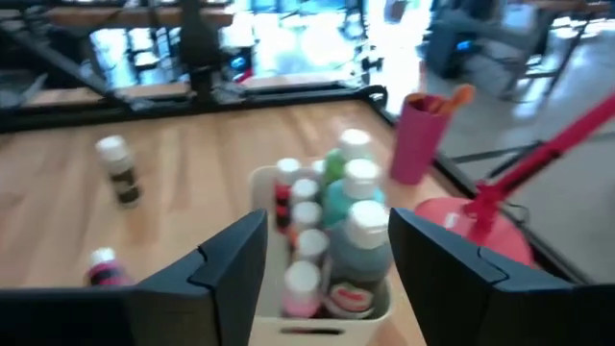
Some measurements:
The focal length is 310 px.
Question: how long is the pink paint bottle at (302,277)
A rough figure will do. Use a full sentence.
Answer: The longest visible dimension of the pink paint bottle at (302,277) is 0.04 m.

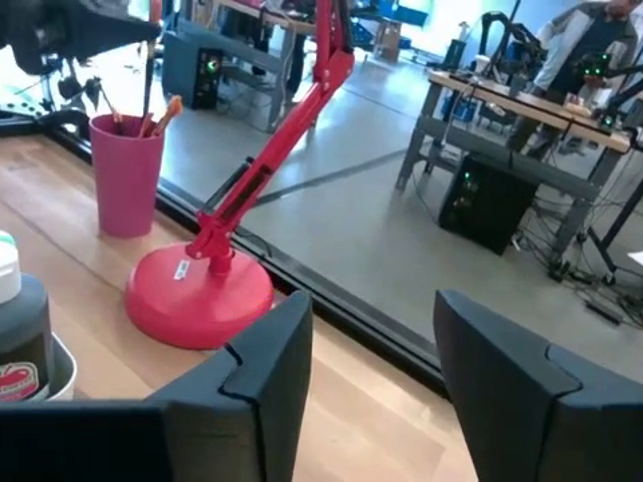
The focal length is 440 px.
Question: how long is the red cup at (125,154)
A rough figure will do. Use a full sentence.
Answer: The longest visible dimension of the red cup at (125,154) is 0.14 m.

